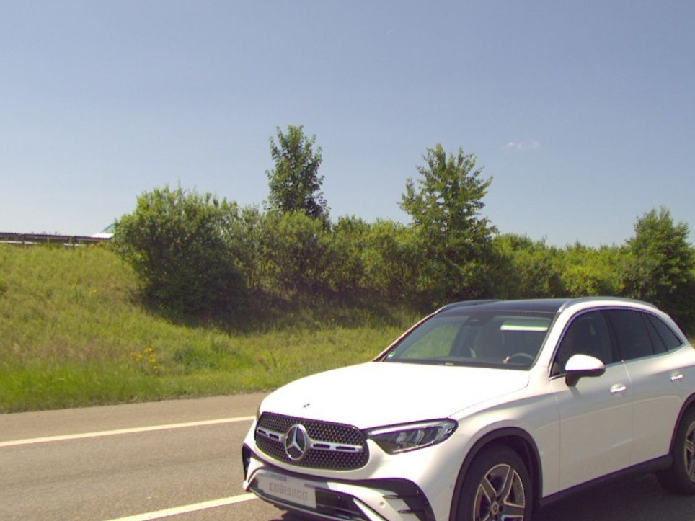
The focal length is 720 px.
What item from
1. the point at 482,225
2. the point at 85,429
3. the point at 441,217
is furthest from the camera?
the point at 441,217

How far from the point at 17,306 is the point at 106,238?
8510 mm

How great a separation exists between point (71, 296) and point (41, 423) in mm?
13504

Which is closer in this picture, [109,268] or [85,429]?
[85,429]

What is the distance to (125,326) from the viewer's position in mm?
21225

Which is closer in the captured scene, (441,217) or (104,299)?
(104,299)

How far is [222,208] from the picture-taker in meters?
26.0

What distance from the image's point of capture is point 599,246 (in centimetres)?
4999

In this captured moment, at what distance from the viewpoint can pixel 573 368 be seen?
5.03 m

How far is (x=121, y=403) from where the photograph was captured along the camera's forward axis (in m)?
12.3

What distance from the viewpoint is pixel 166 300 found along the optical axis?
2407 centimetres

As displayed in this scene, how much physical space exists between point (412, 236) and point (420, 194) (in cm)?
352

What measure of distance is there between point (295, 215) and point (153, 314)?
304 inches

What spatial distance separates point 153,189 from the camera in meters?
24.7

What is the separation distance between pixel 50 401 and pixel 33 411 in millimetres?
417

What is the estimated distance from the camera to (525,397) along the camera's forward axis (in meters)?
4.51

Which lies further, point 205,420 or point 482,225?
point 482,225

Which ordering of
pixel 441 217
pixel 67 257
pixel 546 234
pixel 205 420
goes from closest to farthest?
1. pixel 205 420
2. pixel 67 257
3. pixel 441 217
4. pixel 546 234

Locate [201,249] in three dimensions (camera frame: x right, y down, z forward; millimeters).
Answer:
(-5112, -349, 24754)

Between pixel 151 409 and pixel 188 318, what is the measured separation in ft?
40.9

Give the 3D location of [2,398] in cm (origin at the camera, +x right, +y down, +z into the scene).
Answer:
(-570, 218, 1138)

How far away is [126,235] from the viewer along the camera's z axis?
77.8 feet

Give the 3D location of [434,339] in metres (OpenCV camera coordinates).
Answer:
(0.75, 0.66, 6.27)
